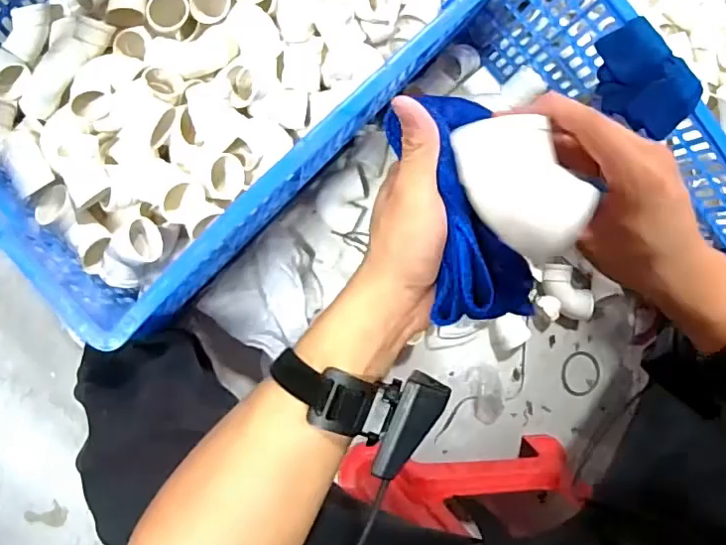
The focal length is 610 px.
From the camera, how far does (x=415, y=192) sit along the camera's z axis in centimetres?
33.4

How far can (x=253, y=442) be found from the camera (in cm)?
34.2

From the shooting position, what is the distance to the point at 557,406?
1074mm

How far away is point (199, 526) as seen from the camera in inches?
12.88

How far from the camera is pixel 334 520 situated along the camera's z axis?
43.6 cm

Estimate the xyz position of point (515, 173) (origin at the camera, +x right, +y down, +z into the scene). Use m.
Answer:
(0.082, -0.054, 0.321)

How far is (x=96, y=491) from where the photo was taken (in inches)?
16.89

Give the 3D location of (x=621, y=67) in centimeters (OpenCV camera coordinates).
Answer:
(30.6, -25.3, 66.4)

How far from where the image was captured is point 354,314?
1.164ft

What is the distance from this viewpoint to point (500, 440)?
3.472 ft

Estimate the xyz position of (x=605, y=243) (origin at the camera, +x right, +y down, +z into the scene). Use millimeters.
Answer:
(137, -18, 330)

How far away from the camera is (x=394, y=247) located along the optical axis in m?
0.34
